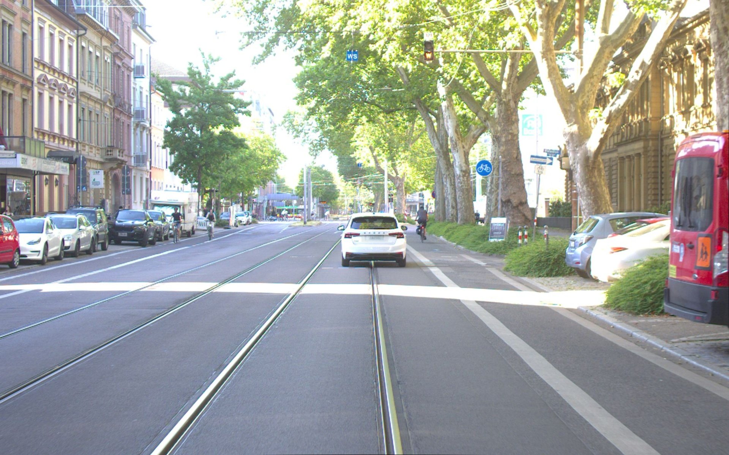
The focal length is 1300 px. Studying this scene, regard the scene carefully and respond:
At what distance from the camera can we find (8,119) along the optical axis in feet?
193

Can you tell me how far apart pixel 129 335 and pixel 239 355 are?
2.81 metres

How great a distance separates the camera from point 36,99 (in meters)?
64.9

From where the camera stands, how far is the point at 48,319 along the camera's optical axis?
1800 centimetres

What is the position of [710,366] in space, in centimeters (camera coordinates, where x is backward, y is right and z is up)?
(-1390, 373, -153)

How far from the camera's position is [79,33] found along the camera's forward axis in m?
74.2

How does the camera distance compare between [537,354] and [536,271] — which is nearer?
[537,354]

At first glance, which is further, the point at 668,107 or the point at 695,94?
the point at 668,107

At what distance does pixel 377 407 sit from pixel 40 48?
192 feet

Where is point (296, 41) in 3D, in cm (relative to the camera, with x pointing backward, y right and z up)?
(-5269, -266, 732)

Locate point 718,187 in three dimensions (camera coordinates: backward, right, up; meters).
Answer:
(-14.48, 3.96, 0.40)

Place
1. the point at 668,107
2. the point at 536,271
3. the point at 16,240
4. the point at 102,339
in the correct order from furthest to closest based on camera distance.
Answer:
the point at 668,107, the point at 16,240, the point at 536,271, the point at 102,339

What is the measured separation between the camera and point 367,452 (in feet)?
26.8

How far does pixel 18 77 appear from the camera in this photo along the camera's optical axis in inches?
2357

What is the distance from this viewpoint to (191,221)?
66.6 metres

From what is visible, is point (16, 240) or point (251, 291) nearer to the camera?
point (251, 291)

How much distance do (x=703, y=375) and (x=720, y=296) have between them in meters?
1.09

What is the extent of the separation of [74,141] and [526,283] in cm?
4959

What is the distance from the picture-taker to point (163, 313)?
1906cm

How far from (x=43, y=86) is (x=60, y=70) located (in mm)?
4847

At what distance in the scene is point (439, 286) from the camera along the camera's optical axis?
26.0 metres

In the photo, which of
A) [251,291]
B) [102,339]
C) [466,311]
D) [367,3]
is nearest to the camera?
[102,339]

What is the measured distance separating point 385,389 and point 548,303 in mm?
12078
